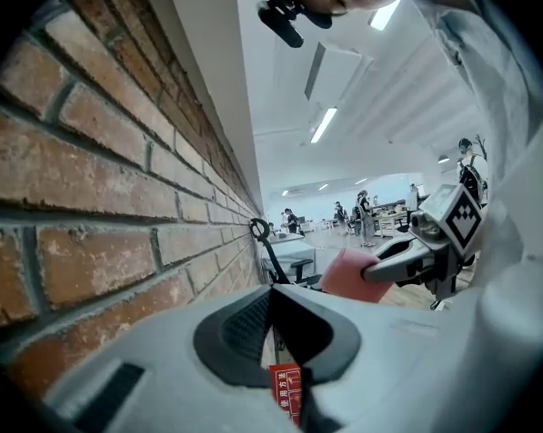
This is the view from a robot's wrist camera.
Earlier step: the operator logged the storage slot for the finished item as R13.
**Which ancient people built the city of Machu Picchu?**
Machu Picchu was built by the Inca in the 15th century.

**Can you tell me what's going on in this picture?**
A wide-angle gripper camera looks along a brick wall into a bright white room where several people are standing in the background, with a pinkish-red object and a device bearing a black-and-white square marker closer by.

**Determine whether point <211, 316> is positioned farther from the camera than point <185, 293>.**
no

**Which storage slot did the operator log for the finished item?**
Slot R13.

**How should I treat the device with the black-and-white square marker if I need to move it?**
Hold it by its body and keep the marker clean, uncovered and unscratched.

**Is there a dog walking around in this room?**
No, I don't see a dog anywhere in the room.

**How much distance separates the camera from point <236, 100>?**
31 cm

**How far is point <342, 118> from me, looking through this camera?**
271 cm

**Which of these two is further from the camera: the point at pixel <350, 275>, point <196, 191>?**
point <196, 191>

